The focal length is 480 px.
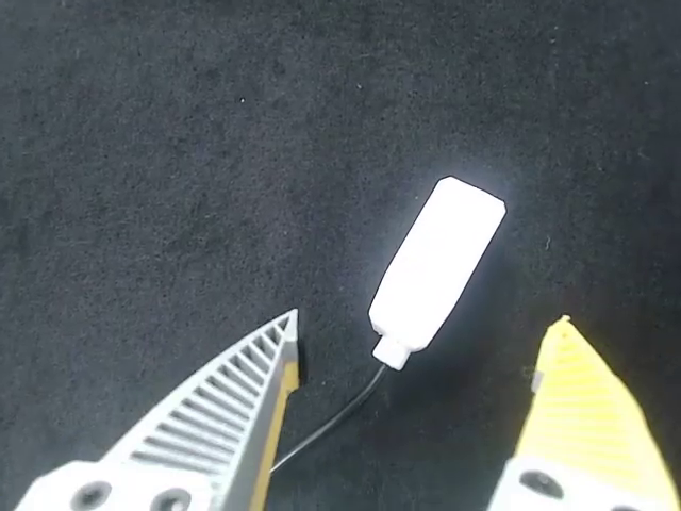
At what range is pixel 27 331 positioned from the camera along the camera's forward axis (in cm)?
17.8

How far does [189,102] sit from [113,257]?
0.066 metres

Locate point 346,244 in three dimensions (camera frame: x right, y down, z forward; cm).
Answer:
(0.6, -0.2, 16.8)

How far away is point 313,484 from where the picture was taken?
153 mm

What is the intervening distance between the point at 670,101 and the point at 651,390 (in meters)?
0.095

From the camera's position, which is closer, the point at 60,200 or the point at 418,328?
the point at 418,328

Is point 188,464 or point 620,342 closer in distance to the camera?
point 188,464

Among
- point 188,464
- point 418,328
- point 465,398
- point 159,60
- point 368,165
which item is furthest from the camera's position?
point 159,60

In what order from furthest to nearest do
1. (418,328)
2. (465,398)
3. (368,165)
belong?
(368,165) → (465,398) → (418,328)

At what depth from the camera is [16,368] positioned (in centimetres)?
17.6

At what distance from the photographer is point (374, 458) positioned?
0.498ft

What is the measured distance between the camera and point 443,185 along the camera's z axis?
0.451ft

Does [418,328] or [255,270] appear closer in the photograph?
[418,328]

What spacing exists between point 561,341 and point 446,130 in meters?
0.090

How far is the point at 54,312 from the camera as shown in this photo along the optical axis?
0.585 feet

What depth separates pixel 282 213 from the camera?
17.3cm

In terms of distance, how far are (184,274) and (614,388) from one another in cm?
13.5

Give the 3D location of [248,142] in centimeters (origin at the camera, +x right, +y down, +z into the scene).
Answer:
(-3.0, -4.0, 18.1)

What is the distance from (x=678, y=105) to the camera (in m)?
0.162

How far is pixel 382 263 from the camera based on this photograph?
164 mm

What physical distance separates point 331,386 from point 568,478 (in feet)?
0.321

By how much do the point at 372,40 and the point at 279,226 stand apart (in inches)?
3.10

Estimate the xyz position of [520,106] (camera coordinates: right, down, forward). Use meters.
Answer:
(0.067, -0.050, 0.169)
